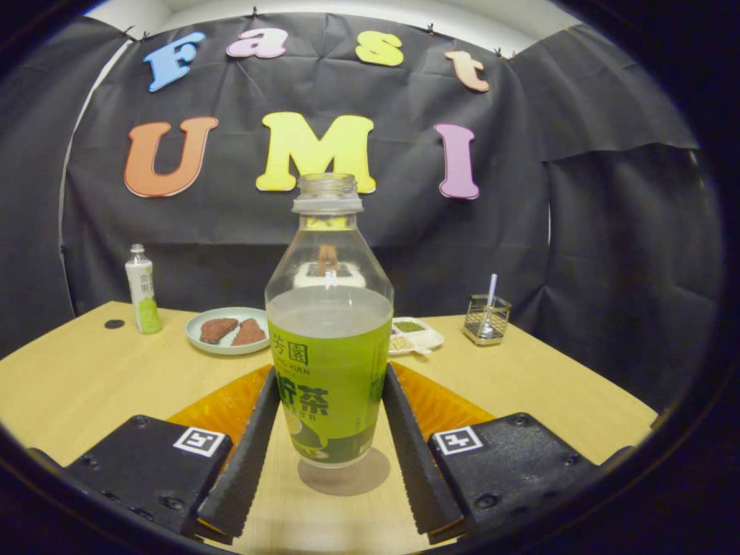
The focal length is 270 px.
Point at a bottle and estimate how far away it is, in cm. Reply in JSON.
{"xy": [327, 293], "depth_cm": 10.8}
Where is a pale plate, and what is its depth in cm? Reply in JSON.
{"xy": [228, 312], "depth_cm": 61.7}
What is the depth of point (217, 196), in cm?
67.4
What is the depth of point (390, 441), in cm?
23.6
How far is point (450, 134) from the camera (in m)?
0.74
